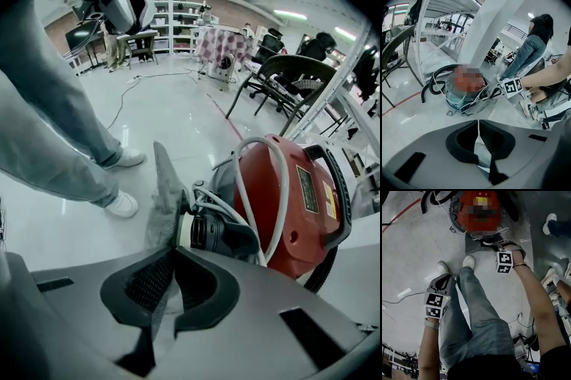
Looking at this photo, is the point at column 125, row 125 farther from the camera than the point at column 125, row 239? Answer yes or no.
Yes
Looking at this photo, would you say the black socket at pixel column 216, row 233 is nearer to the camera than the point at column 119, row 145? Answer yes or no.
Yes
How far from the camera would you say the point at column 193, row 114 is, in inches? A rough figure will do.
31
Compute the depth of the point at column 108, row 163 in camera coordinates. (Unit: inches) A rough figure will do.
19
